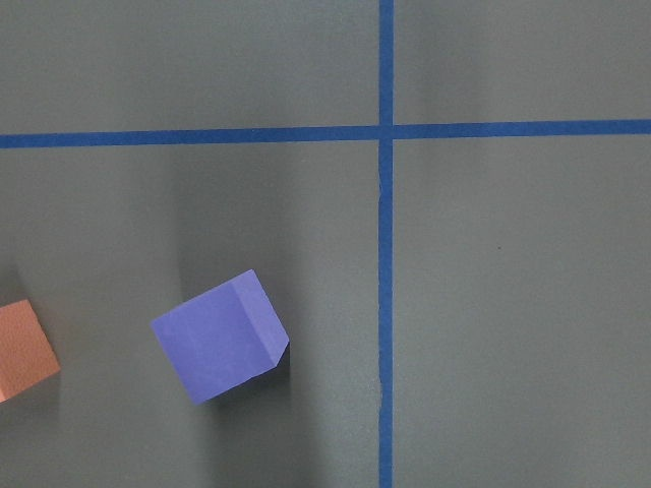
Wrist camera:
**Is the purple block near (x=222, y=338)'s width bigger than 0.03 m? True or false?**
True.

